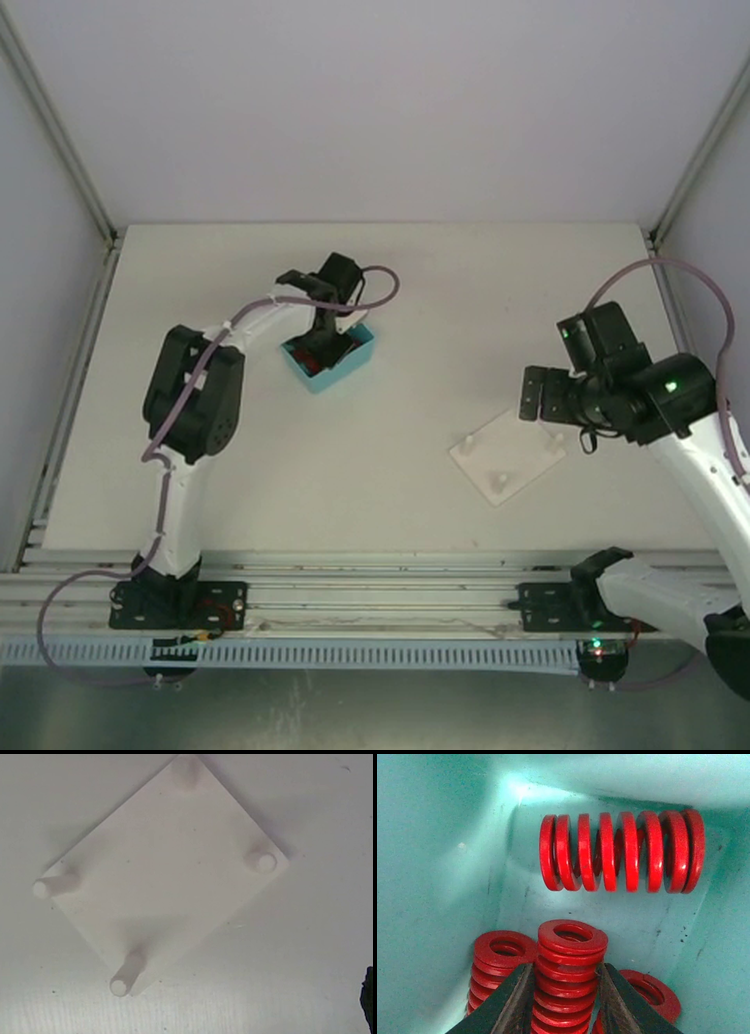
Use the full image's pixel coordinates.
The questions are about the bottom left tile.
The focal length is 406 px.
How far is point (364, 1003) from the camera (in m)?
0.10
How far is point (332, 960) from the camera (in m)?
0.31
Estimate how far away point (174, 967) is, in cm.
31.6
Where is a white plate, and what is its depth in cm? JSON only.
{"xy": [162, 872], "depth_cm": 31.2}
